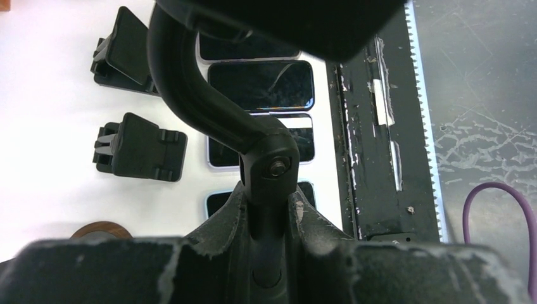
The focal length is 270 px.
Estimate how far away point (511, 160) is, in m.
0.401
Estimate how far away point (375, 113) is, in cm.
40.2
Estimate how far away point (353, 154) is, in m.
0.394
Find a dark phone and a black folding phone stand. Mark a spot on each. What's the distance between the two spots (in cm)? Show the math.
Dark phone: at (256, 47), depth ≈ 39.7 cm
Black folding phone stand: at (140, 150), depth ≈ 31.6 cm
Difference in the image plane ≈ 19.8 cm
Depth difference = 39.7 − 31.6 = 8.1 cm
Distance = √(difference in the image plane² + depth difference²) = √(19.8² + 8.1²) = 21.4 cm
